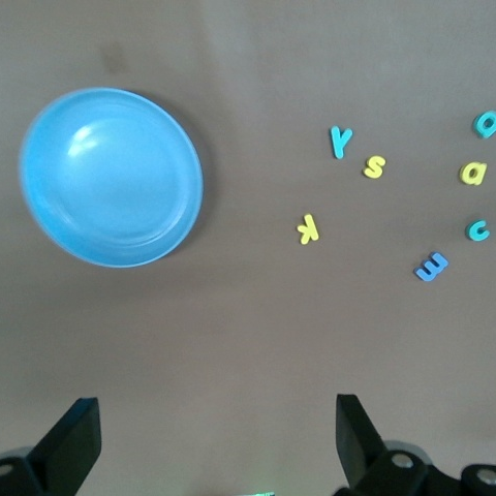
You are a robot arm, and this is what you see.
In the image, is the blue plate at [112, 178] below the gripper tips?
no
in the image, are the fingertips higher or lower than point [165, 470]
higher
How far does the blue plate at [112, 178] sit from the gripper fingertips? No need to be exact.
0.36 metres
